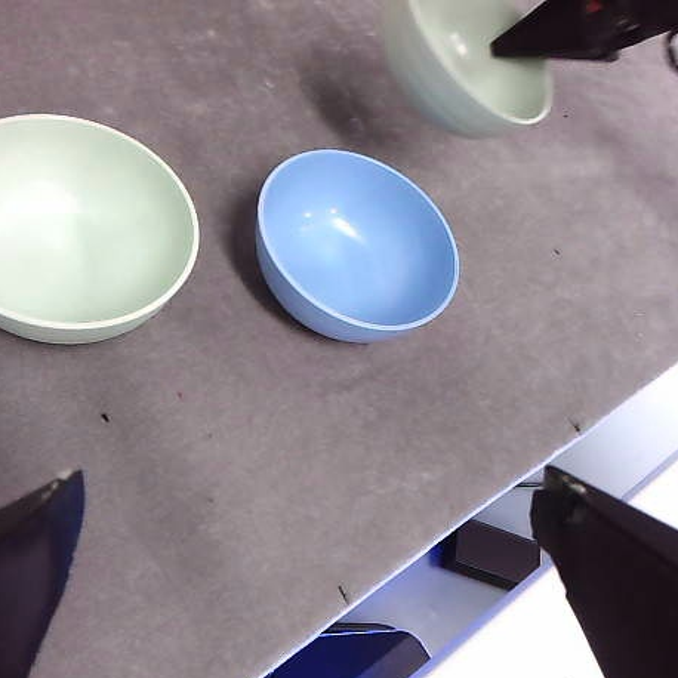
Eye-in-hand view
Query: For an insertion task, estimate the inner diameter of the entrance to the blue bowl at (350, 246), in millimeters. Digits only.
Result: 133
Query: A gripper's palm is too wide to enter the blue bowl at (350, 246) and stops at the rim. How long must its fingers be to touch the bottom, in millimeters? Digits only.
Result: 50
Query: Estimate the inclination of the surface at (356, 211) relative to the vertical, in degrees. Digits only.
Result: 39
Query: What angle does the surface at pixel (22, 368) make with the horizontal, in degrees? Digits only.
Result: 0
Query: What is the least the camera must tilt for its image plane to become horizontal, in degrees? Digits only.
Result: 38
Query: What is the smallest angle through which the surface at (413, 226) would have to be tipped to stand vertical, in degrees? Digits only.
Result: 32
